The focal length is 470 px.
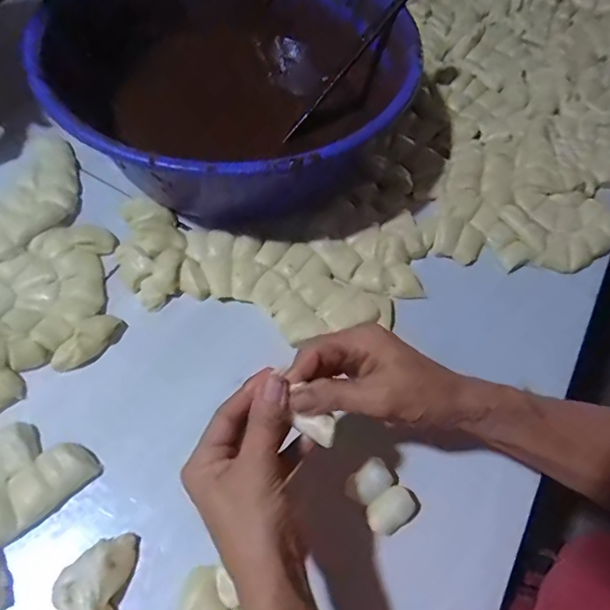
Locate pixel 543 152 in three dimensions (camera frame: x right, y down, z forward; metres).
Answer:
(0.324, -0.207, 0.631)

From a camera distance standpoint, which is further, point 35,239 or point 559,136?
point 559,136

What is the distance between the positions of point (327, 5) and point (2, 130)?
18.40 inches

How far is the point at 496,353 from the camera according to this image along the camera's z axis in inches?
25.35

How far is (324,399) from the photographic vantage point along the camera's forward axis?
0.310 m

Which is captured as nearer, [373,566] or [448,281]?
[373,566]

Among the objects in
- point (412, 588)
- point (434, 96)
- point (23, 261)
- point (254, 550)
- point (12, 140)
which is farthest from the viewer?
point (434, 96)

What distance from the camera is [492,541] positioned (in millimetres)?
411

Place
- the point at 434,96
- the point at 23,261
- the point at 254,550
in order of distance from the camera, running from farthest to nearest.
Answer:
the point at 434,96 > the point at 23,261 > the point at 254,550

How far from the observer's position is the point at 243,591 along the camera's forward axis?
0.884ft

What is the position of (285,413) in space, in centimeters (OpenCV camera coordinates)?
(-1.3, 7.2, 30.7)

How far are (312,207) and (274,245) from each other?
0.231ft

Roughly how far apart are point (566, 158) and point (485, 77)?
0.190 meters

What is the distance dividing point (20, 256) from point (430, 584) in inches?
20.91

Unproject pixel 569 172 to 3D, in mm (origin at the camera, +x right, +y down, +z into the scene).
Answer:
(351, -176, 616)

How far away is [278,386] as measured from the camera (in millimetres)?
310

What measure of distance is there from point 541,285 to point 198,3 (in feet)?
1.802

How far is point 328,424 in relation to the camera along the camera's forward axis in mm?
320

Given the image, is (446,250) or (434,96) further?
(434,96)

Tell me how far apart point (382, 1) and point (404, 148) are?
179 mm

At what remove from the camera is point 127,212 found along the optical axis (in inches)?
21.93

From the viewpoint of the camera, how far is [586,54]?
770 mm

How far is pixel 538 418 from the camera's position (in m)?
0.339
